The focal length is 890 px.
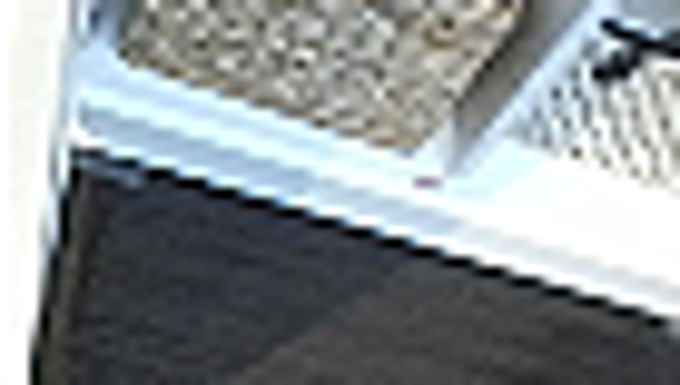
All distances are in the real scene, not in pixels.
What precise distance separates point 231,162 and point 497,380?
0.35m

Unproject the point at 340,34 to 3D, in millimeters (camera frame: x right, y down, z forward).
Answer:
(-2, -137, 790)

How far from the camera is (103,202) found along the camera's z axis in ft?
2.81

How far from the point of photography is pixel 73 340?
76.7 cm

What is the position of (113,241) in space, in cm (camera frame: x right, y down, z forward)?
(-21.9, 4.7, 83.6)

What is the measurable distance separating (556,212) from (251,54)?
0.37 meters

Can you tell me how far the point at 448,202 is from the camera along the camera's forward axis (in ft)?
3.00

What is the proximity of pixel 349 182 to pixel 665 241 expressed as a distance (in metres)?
0.36

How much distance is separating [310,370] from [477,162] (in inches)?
10.36

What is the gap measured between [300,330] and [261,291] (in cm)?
5.5

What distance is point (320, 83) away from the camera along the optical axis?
845mm

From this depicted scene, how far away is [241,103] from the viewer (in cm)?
87.8

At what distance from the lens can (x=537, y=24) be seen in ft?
2.77

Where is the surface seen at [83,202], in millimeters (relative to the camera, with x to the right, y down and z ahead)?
(-251, 10, 848)

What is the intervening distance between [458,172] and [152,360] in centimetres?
35.6

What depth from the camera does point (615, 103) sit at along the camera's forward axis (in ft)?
3.10

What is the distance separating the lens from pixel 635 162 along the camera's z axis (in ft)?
3.28

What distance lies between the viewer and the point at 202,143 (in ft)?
2.86
